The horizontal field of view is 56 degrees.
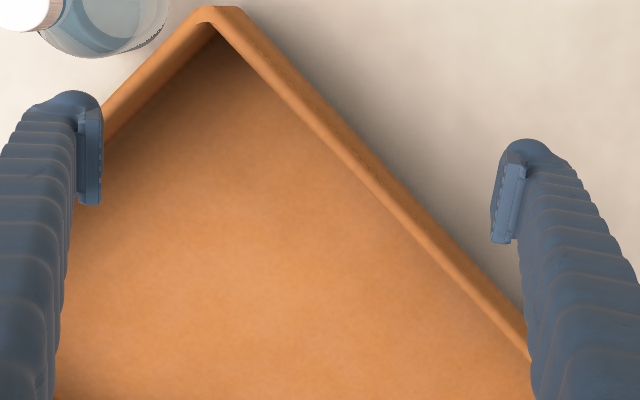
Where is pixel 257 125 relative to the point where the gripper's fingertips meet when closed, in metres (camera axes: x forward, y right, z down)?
(0.138, -0.037, -0.035)

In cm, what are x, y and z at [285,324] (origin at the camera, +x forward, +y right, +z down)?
(49.1, -2.8, 10.1)

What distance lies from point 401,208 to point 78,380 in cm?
32.7

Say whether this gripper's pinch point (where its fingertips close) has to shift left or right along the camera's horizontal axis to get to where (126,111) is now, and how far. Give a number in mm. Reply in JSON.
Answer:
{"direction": "left", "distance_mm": 109}

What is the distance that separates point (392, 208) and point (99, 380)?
0.311 m

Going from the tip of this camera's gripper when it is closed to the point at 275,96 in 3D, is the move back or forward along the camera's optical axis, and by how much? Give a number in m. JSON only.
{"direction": "forward", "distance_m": 0.132}

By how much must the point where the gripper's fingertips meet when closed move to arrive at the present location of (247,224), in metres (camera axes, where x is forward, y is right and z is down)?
(0.162, -0.047, 0.038)

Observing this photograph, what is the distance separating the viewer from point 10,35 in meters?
0.426

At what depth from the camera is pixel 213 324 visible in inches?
19.27

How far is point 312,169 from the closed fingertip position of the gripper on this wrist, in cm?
14.9

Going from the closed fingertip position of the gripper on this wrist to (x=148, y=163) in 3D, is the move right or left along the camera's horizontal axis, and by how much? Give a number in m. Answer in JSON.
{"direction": "left", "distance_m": 0.118}

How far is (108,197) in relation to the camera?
0.455 m

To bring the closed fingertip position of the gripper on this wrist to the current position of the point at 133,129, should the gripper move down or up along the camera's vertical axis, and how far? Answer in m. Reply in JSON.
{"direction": "up", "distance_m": 0.032}

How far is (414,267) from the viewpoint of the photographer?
478mm

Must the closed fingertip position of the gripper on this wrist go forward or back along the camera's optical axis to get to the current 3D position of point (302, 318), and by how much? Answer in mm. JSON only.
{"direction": "forward", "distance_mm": 187}

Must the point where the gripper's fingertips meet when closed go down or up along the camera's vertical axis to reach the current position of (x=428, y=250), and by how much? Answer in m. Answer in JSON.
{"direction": "down", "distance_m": 0.049}

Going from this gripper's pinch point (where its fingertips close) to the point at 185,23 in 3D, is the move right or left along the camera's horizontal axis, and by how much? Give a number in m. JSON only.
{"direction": "left", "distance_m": 0.061}

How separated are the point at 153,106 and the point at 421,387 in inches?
12.40

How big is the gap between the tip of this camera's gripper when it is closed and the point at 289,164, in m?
0.149

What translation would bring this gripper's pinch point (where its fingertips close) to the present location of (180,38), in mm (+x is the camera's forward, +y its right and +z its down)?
(11, -64, -64)
